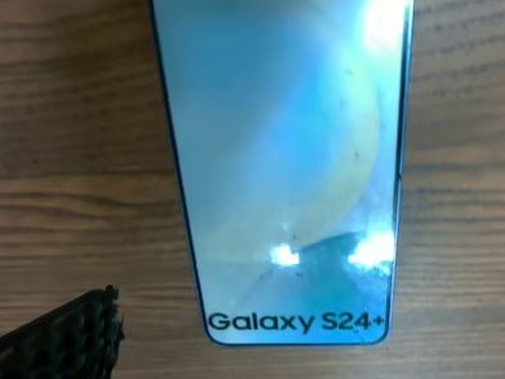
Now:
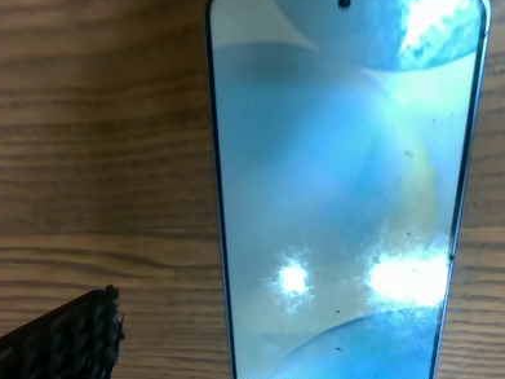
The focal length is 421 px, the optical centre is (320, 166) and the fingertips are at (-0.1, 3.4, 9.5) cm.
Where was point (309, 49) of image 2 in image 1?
out of view
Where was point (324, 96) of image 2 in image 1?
[267, 20]
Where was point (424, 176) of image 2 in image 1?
[366, 96]
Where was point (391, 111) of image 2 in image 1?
[331, 31]
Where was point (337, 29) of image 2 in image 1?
out of view
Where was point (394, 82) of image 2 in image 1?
[331, 0]
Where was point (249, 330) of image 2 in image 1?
[214, 262]
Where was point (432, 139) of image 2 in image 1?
[371, 57]
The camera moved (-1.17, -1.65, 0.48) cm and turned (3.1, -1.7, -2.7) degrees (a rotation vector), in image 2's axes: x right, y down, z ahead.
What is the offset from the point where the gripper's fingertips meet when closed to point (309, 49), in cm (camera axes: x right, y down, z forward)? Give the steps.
Match in image 1: out of view, so can't triangulate
Depth ~ 11.2 cm
Right of the camera = (x - centre x) * depth / focal length = (309 - 320) * 11.2 / 421 = -0.3 cm
Down from the camera = (y - centre y) * depth / focal length = (49 - 166) * 11.2 / 421 = -3.1 cm
Offset = (right, down, depth) - fingertips = (-0.3, -3.1, 11.2) - (-0.1, 3.4, 9.5) = (-0.2, -6.5, 1.7) cm
Between the fingers? no
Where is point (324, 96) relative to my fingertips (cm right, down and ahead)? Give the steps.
Match in image 1: (267, 20)
Lens distortion: small
Without the rotation = (267, 20) rotated by (-3.1, 1.7, 2.7) degrees = (287, 43)
Disparity in y = 43 - 96 = -53 px
Pixels from centre = 43 - 166 = -123 px
Depth = (focal length * move down - pixels from centre * move ahead) / disparity = (421 * (-1.65) - (-123) * 0.48) / (-53) = (-694.65 - (-59.04)) / (-53) = -635.61 / (-53) = 12.0 cm
Right of the camera = (x - centre x) * depth / focal length = (324 - 320) * 12.0 / 421 = 0.1 cm
Down from the camera = (y - centre y) * depth / focal length = (96 - 166) * 12.0 / 421 = -2.0 cm
Offset = (right, down, depth) - fingertips = (0.1, -2.0, 12.0) - (-0.1, 3.4, 9.5) = (0.2, -5.4, 2.5) cm
Between the fingers? no
